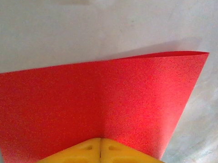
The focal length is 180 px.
point [190, 119] / the paper at [93, 103] distance:
9.4cm
excess range of point [190, 119] relative to point [79, 152]:
6.4cm
the paper at [93, 103] depth estimate:
7.6cm
point [102, 27] observed depth:
6.2cm
point [202, 115] z distance from camera:
14.5cm
camera-to-point [128, 52] distance:
7.4cm
est. distance point [102, 27] to point [84, 158]:
5.0cm
depth of point [84, 158]:
7.0cm
